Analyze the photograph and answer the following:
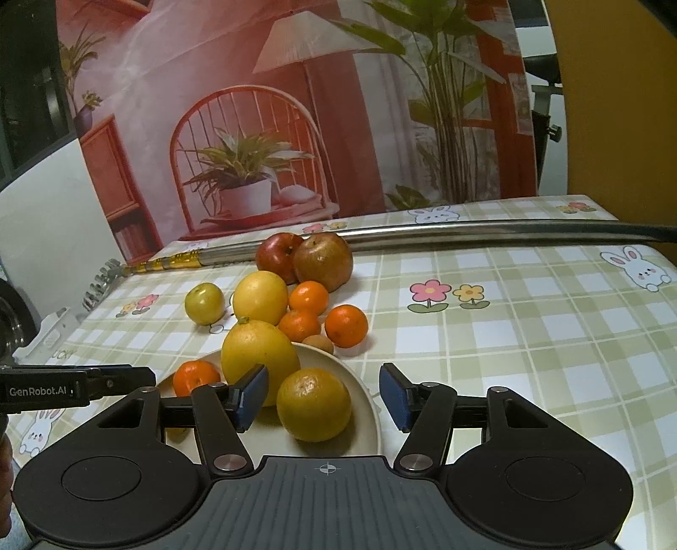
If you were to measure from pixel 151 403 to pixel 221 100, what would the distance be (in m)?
0.75

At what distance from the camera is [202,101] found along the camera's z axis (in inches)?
24.24

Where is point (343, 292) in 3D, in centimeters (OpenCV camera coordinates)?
(1.9, -0.6, 34.0)

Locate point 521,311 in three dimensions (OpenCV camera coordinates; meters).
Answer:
(0.174, 0.011, 0.244)

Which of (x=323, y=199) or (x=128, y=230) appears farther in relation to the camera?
(x=128, y=230)

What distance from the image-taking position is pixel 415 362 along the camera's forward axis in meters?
0.23

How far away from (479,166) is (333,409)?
66.0 cm

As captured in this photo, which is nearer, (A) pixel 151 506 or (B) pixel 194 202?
(A) pixel 151 506

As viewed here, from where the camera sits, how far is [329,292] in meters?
0.34

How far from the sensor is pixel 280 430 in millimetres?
201

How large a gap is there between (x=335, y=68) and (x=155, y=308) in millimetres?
584

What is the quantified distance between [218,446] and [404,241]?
35.3cm

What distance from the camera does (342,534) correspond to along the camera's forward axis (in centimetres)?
3.9

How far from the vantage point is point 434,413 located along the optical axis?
0.08 meters

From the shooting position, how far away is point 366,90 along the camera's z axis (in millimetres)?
569

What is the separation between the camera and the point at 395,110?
0.58 metres
